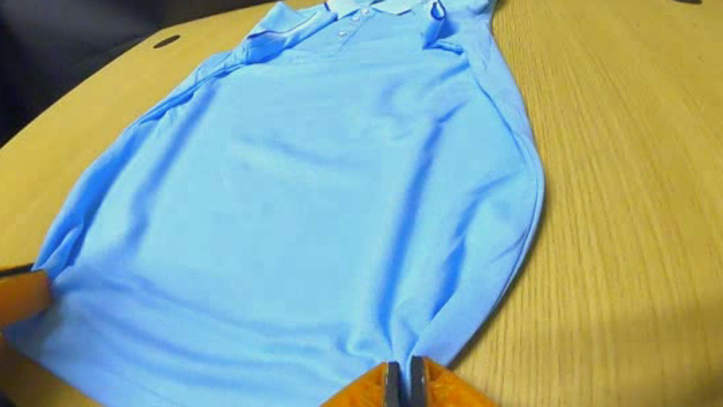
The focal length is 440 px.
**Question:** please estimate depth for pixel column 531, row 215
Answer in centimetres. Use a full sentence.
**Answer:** Pixel column 531, row 215 lies at roughly 20.0 centimetres from the camera.

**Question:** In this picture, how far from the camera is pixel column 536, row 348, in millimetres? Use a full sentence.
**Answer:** The depth of pixel column 536, row 348 is 153 millimetres.

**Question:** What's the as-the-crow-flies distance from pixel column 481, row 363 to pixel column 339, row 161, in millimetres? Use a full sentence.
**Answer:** From pixel column 481, row 363 to pixel column 339, row 161 it is 168 millimetres.

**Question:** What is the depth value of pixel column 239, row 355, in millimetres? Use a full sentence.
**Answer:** The estimated depth of pixel column 239, row 355 from the camera is 181 millimetres.

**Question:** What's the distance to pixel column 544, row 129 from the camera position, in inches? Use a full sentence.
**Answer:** Seen from the camera, pixel column 544, row 129 lies at a depth of 10.0 inches.

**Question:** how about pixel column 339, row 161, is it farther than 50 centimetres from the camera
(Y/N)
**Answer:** N.

